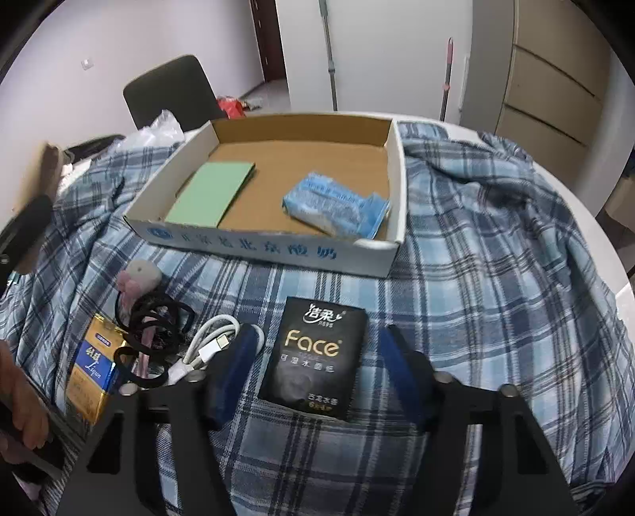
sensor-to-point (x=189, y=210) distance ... 0.22 m
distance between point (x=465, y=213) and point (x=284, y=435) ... 0.22 m
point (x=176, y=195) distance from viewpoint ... 0.24 m
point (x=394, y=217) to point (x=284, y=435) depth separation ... 0.05 m
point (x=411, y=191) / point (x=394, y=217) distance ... 0.07 m
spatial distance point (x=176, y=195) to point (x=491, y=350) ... 0.34 m
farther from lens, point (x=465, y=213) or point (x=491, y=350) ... Point (x=465, y=213)
